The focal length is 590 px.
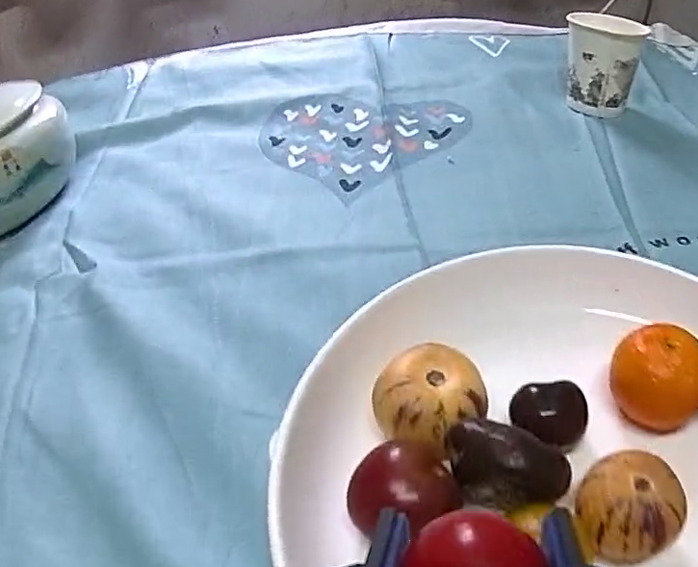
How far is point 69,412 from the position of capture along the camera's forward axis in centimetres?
27.2

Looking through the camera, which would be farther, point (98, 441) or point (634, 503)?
point (98, 441)

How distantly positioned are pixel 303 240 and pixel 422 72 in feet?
0.84

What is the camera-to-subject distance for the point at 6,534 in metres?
0.22

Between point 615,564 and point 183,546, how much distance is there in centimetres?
17.2

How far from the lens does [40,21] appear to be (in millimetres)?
936

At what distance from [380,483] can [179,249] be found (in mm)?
224

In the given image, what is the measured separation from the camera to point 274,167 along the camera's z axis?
424 mm

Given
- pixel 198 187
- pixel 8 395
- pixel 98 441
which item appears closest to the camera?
pixel 98 441

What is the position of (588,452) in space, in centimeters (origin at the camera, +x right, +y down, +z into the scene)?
(10.0, 7.1, 22.7)

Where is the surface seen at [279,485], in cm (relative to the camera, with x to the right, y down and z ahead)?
(-2.6, 7.0, 19.9)

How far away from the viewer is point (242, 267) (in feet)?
1.12

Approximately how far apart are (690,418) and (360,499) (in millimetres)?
146

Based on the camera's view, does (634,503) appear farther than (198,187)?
No

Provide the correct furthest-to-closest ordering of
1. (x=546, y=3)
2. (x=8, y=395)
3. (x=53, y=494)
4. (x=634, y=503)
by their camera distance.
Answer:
(x=546, y=3)
(x=8, y=395)
(x=53, y=494)
(x=634, y=503)

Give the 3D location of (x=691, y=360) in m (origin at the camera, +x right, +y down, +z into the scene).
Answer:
(0.142, 0.029, 0.215)

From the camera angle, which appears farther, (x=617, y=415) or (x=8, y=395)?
(x=8, y=395)

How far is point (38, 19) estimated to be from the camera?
0.93m

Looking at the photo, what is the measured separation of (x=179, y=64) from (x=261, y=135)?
0.672 ft

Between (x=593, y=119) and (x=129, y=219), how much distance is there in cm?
37.3

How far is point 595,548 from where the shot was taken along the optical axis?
0.595ft

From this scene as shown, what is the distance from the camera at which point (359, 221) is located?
36.8 centimetres

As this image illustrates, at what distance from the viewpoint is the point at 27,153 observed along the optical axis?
38.0 cm
